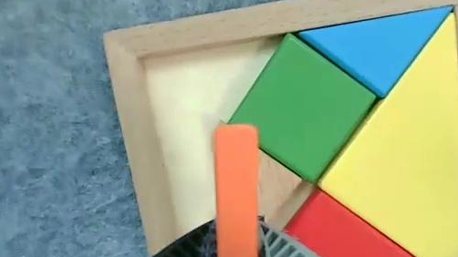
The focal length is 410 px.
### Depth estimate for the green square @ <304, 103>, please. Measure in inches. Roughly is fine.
5 inches

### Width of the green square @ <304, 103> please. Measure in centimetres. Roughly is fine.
4 centimetres

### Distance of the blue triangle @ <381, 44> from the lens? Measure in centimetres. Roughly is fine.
13 centimetres

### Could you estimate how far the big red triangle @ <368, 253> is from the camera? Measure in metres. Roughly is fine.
0.14 metres

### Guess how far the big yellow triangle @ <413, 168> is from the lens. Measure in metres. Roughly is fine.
0.14 metres

